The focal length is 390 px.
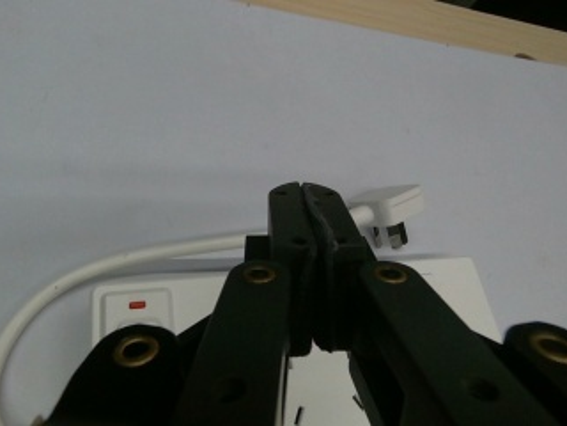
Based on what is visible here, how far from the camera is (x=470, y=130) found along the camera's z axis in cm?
32.7

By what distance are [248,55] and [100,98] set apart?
11.1 cm

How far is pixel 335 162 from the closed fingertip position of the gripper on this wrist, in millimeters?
161

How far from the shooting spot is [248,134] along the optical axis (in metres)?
0.25

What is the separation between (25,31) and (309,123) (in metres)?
0.19

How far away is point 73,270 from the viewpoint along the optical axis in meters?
0.18

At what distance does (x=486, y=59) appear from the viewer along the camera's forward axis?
377mm

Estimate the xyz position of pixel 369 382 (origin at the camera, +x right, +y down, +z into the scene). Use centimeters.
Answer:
(1.6, 3.2, 7.3)

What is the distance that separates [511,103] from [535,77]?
0.07 meters

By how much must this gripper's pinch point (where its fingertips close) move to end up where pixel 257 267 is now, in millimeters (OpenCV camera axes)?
(-12, 9, -36)

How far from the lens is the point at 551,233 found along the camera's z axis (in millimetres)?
308

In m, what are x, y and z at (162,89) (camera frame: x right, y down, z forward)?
(-0.078, -0.079, 0.245)

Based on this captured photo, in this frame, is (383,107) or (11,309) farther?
(383,107)

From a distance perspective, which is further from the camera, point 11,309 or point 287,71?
point 287,71

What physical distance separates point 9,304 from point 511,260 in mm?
310

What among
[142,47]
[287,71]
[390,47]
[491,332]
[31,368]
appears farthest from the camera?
[390,47]

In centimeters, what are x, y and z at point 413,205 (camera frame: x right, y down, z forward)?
(7.6, -0.5, 22.8)

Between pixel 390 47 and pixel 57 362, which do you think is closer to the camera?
pixel 57 362

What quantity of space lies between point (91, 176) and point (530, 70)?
0.42 m

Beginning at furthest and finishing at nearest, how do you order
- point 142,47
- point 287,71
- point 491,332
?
point 287,71 > point 142,47 > point 491,332

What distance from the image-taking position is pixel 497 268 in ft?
0.90

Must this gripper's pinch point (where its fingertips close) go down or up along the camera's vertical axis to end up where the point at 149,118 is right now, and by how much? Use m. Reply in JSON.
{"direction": "up", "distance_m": 0.060}

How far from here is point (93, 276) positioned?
7.16 inches

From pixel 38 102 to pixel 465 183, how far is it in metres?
0.29

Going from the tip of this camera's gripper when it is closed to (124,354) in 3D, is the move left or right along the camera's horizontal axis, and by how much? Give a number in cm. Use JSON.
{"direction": "left", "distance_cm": 3.2}

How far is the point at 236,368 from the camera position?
0.175 feet

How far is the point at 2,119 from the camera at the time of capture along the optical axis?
20.3 centimetres
